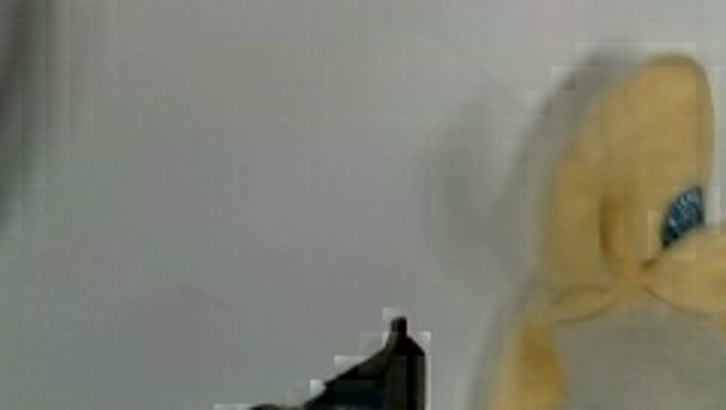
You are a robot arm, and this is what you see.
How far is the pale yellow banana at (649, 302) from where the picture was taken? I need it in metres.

0.244 metres

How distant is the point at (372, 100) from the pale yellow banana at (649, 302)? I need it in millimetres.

98 millimetres

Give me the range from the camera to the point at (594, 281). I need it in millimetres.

249 millimetres

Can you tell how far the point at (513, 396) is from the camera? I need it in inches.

10.3 inches

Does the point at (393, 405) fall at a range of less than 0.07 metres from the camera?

no

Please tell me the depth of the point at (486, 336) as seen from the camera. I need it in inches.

10.4 inches

